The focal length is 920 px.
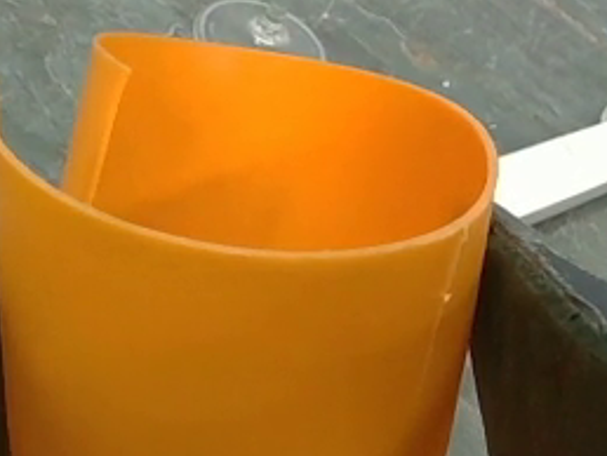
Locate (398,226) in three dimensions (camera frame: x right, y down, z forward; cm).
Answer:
(1.5, -0.1, 15.1)

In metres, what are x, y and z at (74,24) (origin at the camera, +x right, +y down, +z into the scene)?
(-0.103, -0.091, 0.400)

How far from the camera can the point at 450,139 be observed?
143 mm

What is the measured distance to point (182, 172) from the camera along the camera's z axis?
0.522 ft

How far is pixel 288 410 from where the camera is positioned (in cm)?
10.3

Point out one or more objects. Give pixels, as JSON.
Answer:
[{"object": "wine glass", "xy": [238, 358]}]

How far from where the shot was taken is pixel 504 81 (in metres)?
0.502

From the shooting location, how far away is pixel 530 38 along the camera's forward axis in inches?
21.37

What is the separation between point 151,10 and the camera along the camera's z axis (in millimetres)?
427

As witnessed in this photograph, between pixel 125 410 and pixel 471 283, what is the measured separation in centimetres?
4.5

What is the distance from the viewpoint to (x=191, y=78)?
0.158 meters

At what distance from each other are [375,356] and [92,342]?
3.1cm

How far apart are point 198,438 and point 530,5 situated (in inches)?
20.49

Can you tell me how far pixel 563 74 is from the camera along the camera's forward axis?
530mm

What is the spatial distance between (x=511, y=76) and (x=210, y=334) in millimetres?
440
